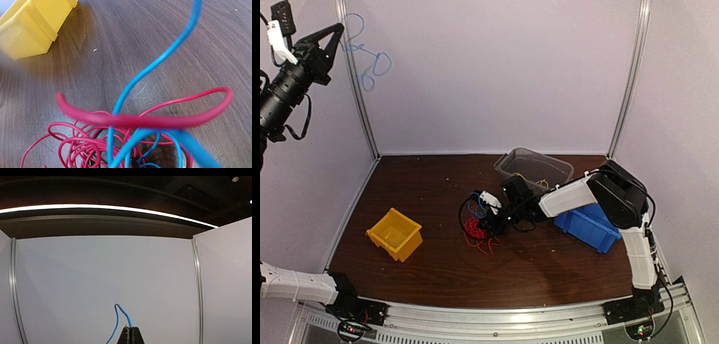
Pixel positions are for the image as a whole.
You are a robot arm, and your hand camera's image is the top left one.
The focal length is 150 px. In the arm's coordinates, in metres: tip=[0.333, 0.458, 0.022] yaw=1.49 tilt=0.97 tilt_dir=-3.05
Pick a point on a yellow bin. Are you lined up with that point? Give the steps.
Yellow bin: at (31, 23)
Where the gripper would land if lowered vertically: (128, 163)
Gap right in the picture ≈ -0.111 m
Gap up in the picture ≈ 0.152 m
Picture right, in the arm's axes = (cos(yaw), sin(yaw)) = (cos(1.49), sin(1.49)) = (0.081, 0.997)
Picture up, in the arm's axes = (-sin(yaw), cos(yaw)) = (-0.997, 0.081)
Move = gap right × picture right + gap up × picture up = -0.111 × (0.081, 0.997) + 0.152 × (-0.997, 0.081) = (-0.161, -0.098) m
Target = tip + move = (0.333, 0.458) + (-0.161, -0.098) = (0.172, 0.360) m
Distance to move = √((-0.161)² + (-0.098)²) = 0.188 m
Lined up (within 0.02 m)? 0.188 ≥ 0.02, so no
